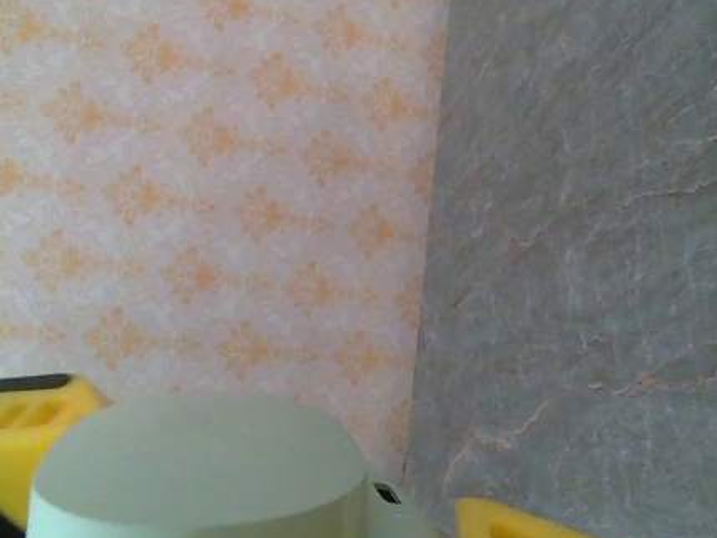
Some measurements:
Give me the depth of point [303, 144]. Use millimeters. around 712 millimeters
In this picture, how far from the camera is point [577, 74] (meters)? around 0.421 meters
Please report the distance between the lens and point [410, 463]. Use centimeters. around 62.4 centimeters
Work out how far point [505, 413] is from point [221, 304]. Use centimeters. around 33.9 centimeters
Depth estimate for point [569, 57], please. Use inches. around 17.1 inches
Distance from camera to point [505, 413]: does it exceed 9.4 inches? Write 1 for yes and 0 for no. 1
